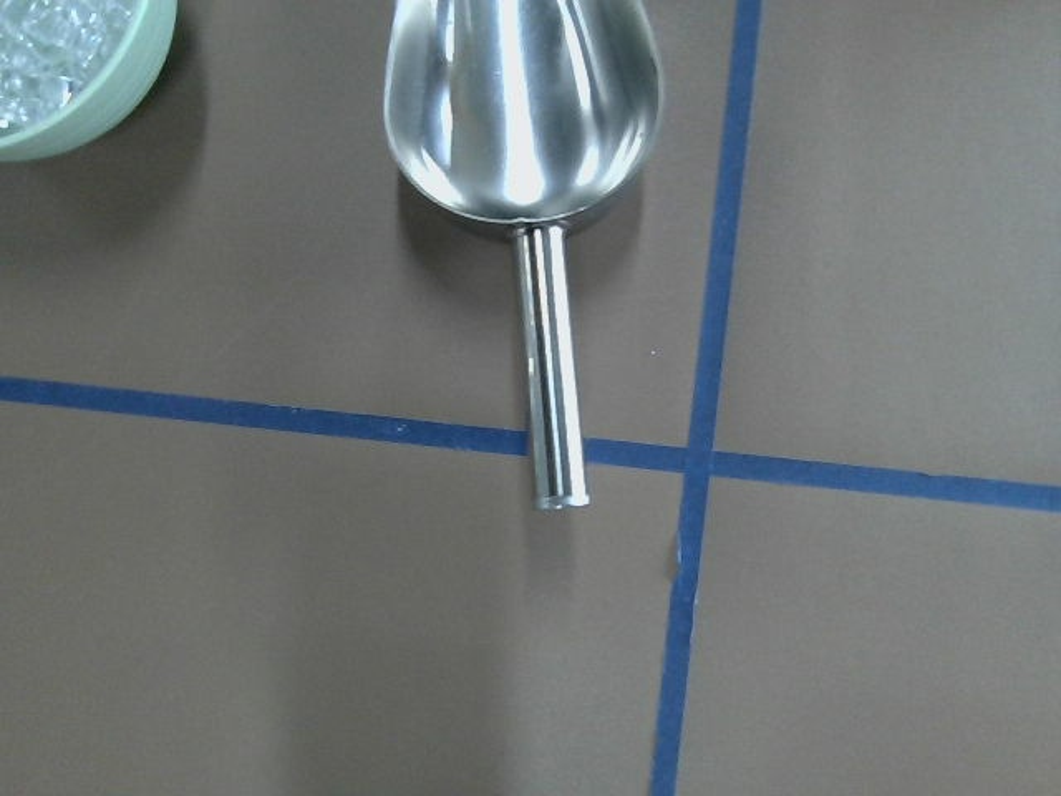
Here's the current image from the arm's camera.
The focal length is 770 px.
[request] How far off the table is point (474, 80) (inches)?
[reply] Approximately 1.0 inches.
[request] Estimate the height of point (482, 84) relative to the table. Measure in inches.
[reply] Approximately 1.0 inches.
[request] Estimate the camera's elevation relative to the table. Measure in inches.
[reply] Approximately 11.9 inches.
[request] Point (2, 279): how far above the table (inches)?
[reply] Approximately 0.0 inches.
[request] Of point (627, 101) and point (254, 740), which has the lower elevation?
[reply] Point (254, 740).
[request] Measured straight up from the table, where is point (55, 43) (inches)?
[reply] Approximately 0.9 inches.
